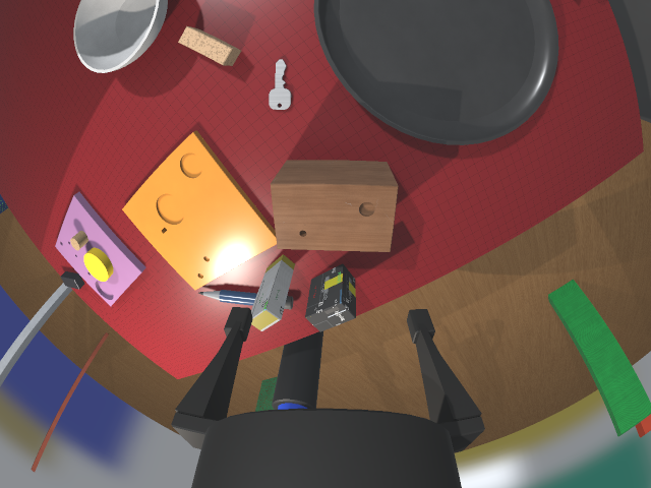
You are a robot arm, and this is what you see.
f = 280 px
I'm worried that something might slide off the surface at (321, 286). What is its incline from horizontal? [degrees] 90°.
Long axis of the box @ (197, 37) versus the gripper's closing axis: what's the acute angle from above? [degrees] 35°.
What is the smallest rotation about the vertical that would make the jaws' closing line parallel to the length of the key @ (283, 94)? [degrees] 86°.
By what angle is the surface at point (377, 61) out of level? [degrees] 0°.
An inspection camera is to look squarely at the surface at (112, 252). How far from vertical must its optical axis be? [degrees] 1°.
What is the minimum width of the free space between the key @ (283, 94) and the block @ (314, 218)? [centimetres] 5 cm.
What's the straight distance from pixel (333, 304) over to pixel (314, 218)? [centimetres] 10 cm.
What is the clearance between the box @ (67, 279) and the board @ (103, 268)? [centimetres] 2 cm.
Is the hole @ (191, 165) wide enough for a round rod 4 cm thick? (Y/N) N.
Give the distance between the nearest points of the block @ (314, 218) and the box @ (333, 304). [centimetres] 6 cm.
